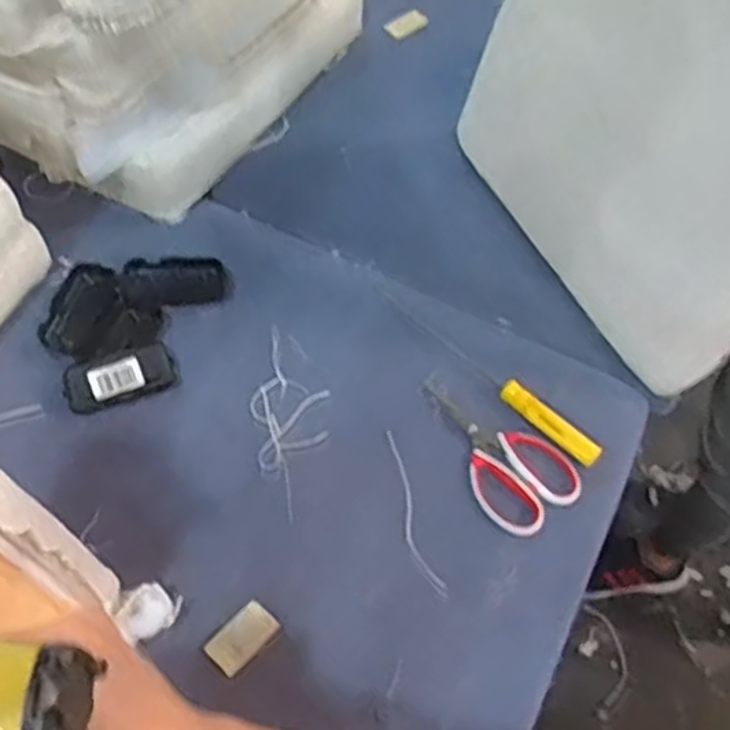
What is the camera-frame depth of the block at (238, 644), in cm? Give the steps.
Edge pixels: (214, 664), (269, 611)
Actual size parallel to the image plane ≈ 6.8 cm
Size in pixels = √((269 − 214)² + (664 − 611)²) = 76 px
Focal length ≈ 850 px
Distance = focal length × actual size / size in pixels = 850 × 6.8 / 76 = 76.1 cm
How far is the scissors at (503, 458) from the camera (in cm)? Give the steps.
Edge pixels: (423, 385), (577, 501)
Actual size parallel to the image plane ≈ 19.5 cm
Size in pixels = √((577 − 423)² + (501 − 385)²) = 193 px
Distance = focal length × actual size / size in pixels = 850 × 19.5 / 193 = 85.9 cm
